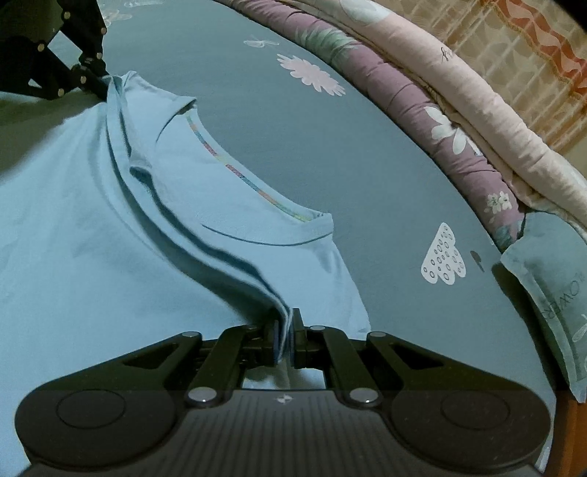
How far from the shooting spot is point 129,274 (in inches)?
4.98

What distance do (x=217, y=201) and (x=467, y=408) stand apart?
183 mm

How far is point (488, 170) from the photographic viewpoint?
1.357 ft

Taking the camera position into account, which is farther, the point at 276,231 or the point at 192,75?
the point at 192,75

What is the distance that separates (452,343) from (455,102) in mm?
469

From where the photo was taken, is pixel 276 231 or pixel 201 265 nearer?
pixel 201 265

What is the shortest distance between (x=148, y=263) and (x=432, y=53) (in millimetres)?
603

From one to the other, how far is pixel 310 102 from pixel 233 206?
255 mm

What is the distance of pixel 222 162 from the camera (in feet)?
0.69

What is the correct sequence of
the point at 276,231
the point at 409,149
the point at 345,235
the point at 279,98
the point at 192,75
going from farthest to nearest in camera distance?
the point at 409,149 → the point at 279,98 → the point at 192,75 → the point at 345,235 → the point at 276,231

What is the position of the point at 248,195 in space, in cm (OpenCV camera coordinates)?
(-2.7, -4.2, 20.1)

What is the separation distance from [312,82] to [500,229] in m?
0.45

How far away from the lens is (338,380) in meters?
0.06

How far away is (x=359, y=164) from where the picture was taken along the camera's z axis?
31.0cm

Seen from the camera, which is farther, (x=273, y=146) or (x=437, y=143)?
(x=437, y=143)

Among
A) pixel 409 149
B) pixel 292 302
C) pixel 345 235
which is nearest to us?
pixel 292 302

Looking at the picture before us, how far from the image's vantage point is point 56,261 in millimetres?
112

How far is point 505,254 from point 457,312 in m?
0.21

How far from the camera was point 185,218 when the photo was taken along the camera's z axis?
5.68 inches

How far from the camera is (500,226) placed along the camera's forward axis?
413 millimetres

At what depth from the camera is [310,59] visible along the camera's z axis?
0.48 m

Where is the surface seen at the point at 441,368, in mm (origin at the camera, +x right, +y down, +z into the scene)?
(43, 32, 61)

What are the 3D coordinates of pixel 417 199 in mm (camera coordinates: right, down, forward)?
(180, -71, 335)
